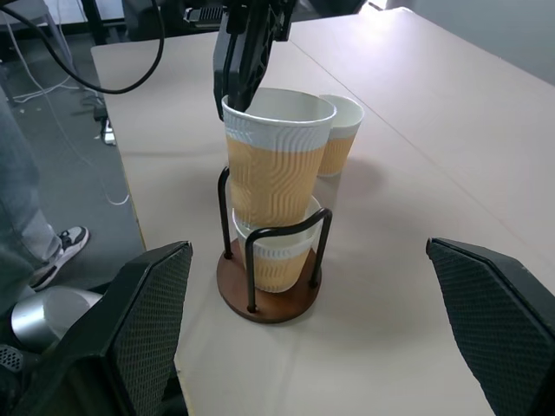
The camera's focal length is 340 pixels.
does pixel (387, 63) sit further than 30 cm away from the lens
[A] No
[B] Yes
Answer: B
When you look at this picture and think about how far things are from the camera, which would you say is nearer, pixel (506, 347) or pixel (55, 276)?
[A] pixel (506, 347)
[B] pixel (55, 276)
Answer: A
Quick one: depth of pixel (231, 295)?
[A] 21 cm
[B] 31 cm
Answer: B
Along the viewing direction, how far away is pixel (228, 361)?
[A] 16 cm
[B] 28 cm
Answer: B
